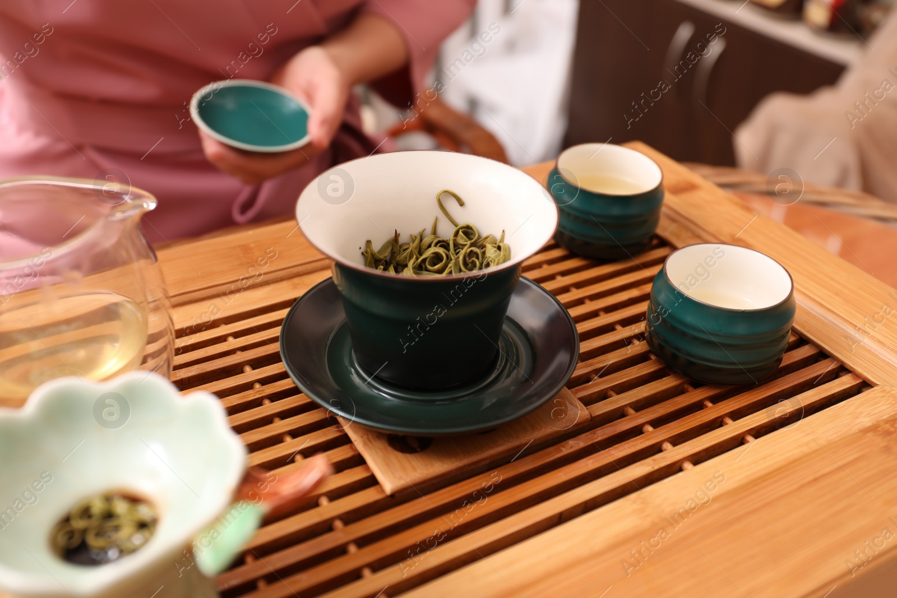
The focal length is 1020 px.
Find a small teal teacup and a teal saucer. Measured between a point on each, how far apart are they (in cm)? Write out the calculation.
Small teal teacup: pixel (721, 313), depth ≈ 39.8 cm
Teal saucer: pixel (444, 409), depth ≈ 37.8 cm
Offset in the image plane ≈ 11.3 cm
Depth offset = 39.8 - 37.8 = 2.0 cm
Distance = sqrt(offset in the image plane^2 + depth offset^2) = sqrt(11.3^2 + 2.0^2) = 11.5 cm
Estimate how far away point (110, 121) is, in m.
0.554
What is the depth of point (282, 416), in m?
0.393
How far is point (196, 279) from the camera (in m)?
0.458
